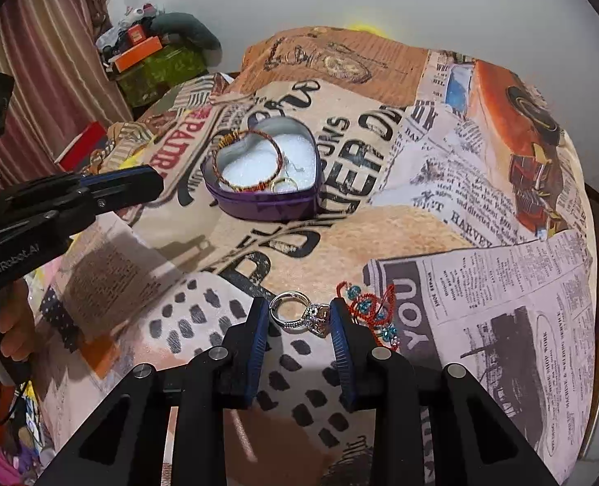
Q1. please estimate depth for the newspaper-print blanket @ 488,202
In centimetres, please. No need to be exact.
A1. 18 cm

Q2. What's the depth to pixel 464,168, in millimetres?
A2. 211 mm

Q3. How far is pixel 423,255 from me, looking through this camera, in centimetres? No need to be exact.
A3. 15 cm

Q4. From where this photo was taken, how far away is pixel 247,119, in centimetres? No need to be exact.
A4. 26 cm

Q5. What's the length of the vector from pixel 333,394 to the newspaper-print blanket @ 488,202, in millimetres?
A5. 204 mm

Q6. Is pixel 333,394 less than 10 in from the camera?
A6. yes

